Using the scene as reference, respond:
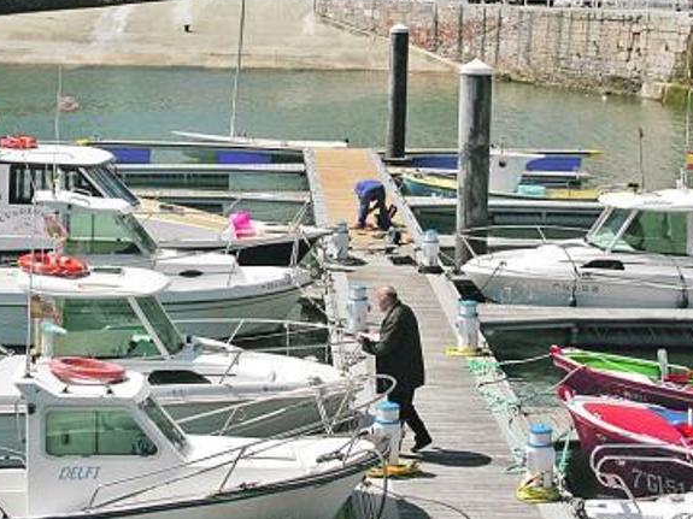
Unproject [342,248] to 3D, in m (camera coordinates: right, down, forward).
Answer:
(-0.05, -0.16, 24.96)

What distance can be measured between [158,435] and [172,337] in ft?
13.6

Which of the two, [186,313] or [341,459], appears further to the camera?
[186,313]

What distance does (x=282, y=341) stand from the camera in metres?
23.2

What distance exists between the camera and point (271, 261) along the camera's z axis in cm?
2520

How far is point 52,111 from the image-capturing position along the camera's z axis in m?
51.5

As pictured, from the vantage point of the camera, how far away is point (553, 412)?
18.4 metres

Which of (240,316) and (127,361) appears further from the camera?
(240,316)

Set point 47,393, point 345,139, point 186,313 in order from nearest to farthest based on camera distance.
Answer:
point 47,393 → point 186,313 → point 345,139

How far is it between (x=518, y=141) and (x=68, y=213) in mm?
26074

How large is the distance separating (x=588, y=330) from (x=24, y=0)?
54365 mm

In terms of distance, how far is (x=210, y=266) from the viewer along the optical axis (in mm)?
22821

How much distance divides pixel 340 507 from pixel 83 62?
54.2 meters

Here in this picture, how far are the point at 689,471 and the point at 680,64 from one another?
1765 inches

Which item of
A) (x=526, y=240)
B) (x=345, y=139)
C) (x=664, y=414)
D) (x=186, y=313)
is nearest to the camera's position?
(x=664, y=414)

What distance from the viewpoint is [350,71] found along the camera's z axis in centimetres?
6682

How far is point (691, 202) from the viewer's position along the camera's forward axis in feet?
75.8

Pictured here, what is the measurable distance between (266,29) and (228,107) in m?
17.5

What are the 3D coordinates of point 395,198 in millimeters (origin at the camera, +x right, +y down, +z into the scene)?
(874, -1088, 29966)

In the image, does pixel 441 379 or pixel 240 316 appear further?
pixel 240 316

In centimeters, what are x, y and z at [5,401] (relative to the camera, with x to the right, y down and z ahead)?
(-324, 135, 1601)

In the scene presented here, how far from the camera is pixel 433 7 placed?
69211mm

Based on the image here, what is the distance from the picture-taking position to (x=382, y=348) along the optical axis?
15.6 m
